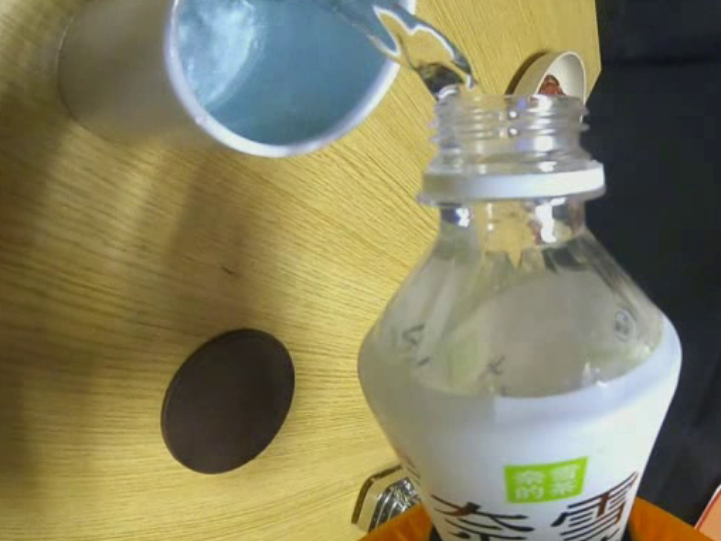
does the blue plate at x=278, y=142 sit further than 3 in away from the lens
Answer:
I don't see the blue plate anywhere in the frame.
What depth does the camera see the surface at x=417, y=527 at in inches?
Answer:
roughly 4.5 in
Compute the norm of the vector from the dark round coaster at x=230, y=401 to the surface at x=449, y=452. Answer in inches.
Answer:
roughly 8.3 in
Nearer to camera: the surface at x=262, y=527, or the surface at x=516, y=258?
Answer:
the surface at x=516, y=258
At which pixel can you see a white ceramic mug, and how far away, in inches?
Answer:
x=247, y=46, 6.3 in
